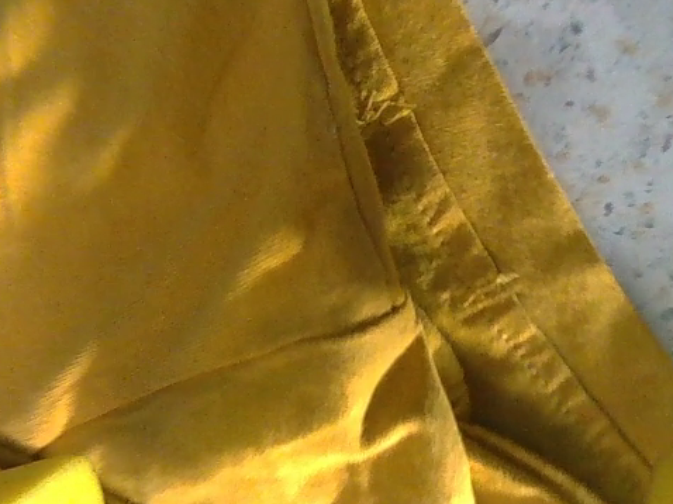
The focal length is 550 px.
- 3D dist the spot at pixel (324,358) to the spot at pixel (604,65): 73 millimeters
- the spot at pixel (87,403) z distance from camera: 127 millimeters
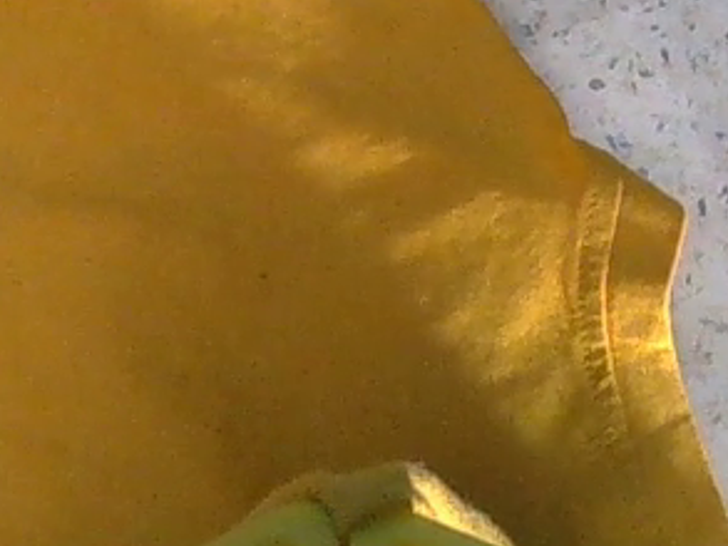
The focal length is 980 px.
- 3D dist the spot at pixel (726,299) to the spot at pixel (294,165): 111 millimeters
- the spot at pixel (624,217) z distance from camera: 239 millimeters
